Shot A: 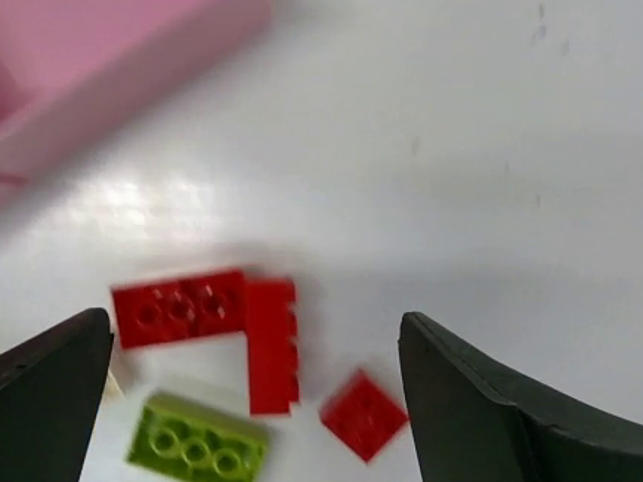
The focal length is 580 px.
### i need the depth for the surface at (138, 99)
0.267 m

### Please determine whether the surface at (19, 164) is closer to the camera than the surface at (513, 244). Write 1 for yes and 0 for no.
1

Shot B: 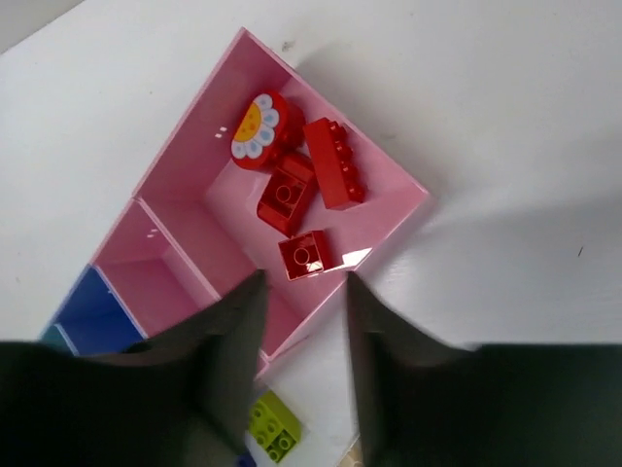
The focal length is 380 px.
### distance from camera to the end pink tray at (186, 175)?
0.312 m

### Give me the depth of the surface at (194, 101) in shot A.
0.285 m

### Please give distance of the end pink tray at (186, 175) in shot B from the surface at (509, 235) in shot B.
0.249 m

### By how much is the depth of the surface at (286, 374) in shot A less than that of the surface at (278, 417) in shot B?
0.048 m

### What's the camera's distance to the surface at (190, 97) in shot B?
0.358 m

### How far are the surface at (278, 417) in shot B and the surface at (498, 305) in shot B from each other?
0.194 m

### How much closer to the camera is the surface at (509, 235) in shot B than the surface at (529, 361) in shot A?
0.045 m

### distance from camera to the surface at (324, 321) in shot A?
0.295 m

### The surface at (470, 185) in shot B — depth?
0.265 m

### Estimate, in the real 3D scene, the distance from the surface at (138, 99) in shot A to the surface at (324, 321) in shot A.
0.141 m

